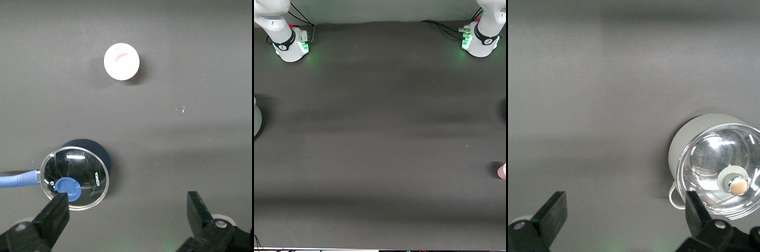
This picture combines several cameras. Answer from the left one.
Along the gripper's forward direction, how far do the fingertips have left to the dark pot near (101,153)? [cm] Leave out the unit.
37.1
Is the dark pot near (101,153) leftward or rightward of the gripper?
left
